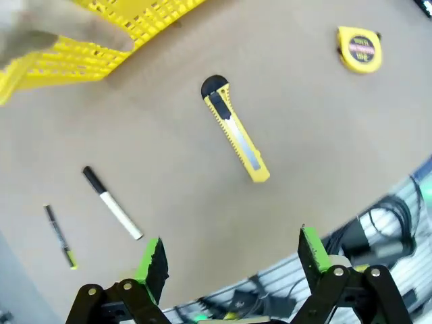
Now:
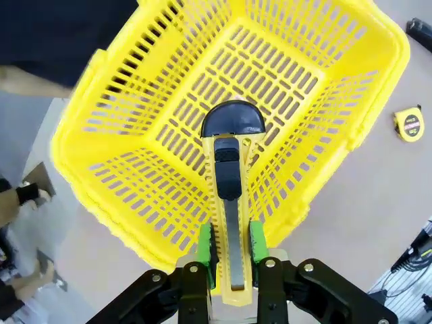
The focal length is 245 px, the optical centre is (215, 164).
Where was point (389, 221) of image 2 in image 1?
[304, 174]
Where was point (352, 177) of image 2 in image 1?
[258, 87]
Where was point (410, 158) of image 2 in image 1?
[356, 98]
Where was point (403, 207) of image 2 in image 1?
[332, 164]
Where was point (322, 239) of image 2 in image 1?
[196, 160]
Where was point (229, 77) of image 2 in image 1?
out of view
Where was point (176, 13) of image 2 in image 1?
out of view
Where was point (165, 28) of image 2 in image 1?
out of view
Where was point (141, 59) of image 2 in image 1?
out of view
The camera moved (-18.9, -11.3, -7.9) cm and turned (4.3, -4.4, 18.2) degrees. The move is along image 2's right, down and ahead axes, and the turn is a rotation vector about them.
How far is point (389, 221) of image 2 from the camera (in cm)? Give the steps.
Match in image 1: (304, 174)
Lens distortion: too large to triangulate
Depth by eye ≈ 37.1 cm
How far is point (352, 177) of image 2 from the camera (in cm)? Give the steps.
Match in image 1: (258, 87)
Lens distortion: too large to triangulate
Depth by eye ≈ 37.5 cm
